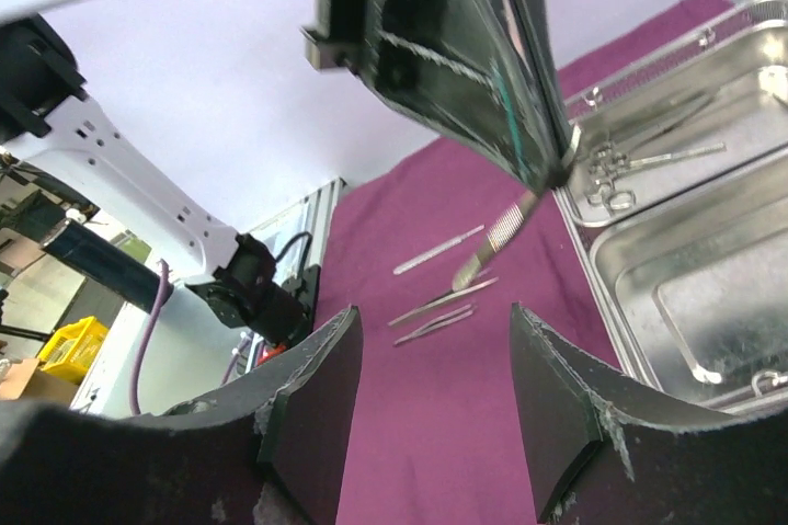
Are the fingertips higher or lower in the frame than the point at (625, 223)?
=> Lower
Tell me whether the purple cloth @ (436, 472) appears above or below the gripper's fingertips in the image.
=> Below
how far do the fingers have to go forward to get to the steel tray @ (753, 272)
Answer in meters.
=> 0.129 m
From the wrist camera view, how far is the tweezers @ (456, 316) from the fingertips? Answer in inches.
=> 13.0 in
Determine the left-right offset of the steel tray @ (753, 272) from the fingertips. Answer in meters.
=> Right 0.229 m
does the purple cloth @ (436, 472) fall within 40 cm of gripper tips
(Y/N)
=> Y
